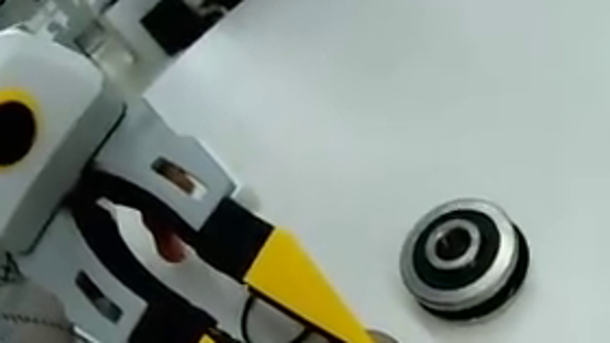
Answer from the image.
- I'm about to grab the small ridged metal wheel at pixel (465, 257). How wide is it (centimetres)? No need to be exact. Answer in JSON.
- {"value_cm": 4}
